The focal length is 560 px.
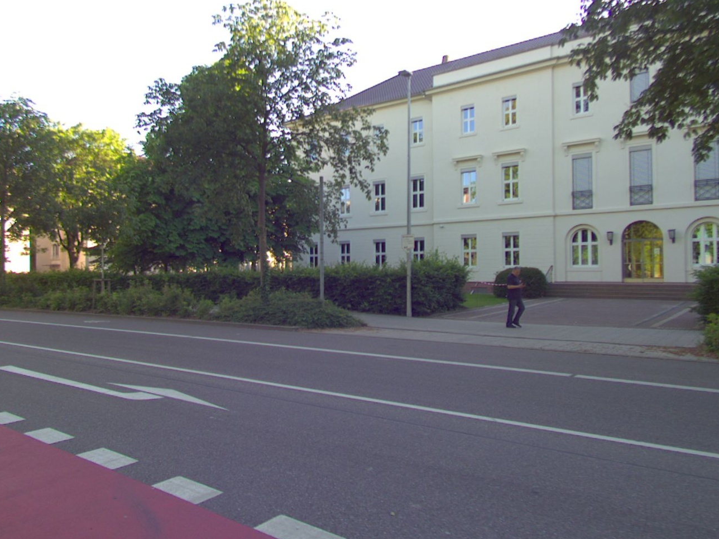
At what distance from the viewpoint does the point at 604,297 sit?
1119 inches

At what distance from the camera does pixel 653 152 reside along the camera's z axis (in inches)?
1187

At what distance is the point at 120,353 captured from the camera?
10.1 m

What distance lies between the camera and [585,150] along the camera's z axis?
32.0 m

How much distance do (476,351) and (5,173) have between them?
25.2 meters

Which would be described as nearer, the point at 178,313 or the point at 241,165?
the point at 241,165

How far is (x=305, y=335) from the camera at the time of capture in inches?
563

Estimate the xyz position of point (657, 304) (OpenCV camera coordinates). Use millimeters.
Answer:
(12242, 1411, 24623)

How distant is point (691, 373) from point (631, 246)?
26837 mm

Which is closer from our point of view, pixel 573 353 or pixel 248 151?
pixel 573 353

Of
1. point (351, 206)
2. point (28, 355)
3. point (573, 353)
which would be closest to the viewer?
point (28, 355)

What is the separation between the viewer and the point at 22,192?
25734mm

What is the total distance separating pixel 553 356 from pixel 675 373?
199cm

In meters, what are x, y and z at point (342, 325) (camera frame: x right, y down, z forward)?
(-0.53, 1.57, 16.19)

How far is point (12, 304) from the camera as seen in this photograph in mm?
24202

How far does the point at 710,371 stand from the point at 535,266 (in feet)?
80.8

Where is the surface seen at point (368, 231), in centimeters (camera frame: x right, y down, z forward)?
(56, -264, 4026)

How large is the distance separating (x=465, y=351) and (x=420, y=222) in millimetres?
27208

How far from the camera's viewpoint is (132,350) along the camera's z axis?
1060 centimetres

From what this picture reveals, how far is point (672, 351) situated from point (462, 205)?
82.1ft

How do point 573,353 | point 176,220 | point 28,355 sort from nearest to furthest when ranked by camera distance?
point 28,355 → point 573,353 → point 176,220

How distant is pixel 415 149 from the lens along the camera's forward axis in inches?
1505

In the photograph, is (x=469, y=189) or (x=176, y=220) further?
(x=469, y=189)
